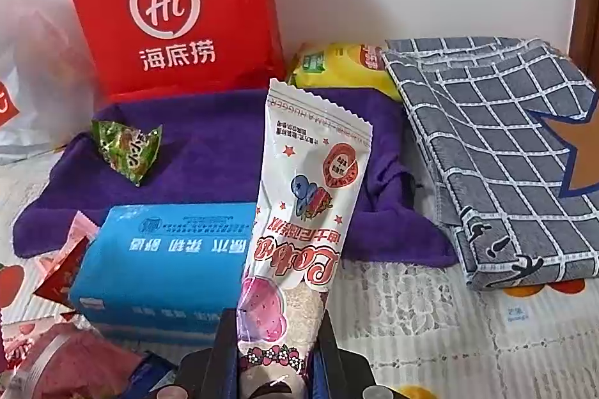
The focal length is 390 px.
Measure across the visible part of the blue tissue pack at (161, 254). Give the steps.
True size ≈ 9.3 cm
Edge pixels: (155, 341), (165, 205)
Apparent size = √((165 - 155)² + (341 - 205)²) = 136 px
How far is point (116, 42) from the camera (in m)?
0.410
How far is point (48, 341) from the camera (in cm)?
21.6
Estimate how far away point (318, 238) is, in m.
0.103
